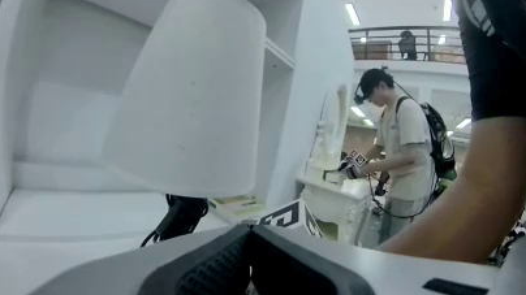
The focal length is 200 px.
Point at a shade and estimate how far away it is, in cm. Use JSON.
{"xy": [185, 125], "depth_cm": 13.5}
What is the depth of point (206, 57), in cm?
14.3
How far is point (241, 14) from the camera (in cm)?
15.6
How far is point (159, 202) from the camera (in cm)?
50.6
